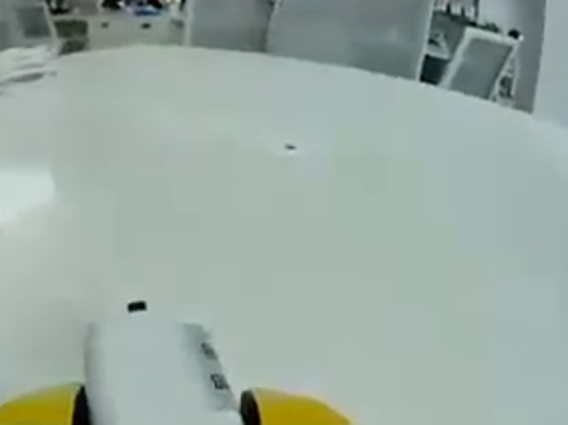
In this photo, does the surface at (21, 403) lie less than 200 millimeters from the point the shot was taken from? yes
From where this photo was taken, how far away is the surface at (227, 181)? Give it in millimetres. 292
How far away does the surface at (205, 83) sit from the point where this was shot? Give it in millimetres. 603
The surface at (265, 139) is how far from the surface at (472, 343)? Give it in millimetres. 262
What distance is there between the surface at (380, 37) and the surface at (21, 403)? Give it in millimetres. 1023
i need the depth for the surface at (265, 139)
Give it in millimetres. 382
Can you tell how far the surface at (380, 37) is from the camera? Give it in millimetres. 943
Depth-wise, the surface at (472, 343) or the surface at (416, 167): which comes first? surface at (472, 343)
